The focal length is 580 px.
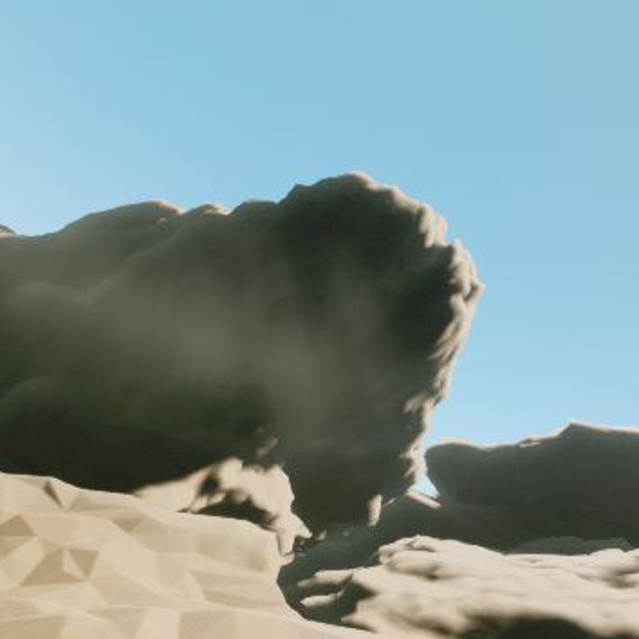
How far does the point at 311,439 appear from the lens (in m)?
37.4

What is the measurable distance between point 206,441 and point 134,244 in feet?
71.8

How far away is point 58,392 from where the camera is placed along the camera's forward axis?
934 inches

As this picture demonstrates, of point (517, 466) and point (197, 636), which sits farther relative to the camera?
point (517, 466)

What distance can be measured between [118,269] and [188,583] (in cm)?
3855

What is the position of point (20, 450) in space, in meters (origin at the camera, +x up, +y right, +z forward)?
(-5.36, -12.21, 21.97)

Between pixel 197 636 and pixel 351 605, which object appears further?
pixel 351 605

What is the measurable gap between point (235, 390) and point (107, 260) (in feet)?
64.2

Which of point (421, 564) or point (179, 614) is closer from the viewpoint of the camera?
point (179, 614)

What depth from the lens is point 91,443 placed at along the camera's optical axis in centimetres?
2168

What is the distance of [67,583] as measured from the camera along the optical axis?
11.9ft

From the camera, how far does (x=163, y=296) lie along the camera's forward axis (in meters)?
30.9

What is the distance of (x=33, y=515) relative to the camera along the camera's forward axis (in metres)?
4.37

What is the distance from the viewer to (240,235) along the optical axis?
31.2 m

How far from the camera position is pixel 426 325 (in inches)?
1377

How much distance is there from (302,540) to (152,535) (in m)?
30.5

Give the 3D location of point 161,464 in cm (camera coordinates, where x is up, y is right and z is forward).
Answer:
(-585, -637, 2213)

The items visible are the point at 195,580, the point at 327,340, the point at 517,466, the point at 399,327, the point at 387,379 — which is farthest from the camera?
the point at 517,466

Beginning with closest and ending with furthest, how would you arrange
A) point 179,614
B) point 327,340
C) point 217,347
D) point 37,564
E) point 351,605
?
point 179,614, point 37,564, point 351,605, point 217,347, point 327,340

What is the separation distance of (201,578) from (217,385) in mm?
22399

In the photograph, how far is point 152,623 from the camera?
2986mm

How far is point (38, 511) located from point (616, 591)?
2909cm

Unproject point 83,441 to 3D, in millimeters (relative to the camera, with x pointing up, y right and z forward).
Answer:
(-4885, -9429, 21784)
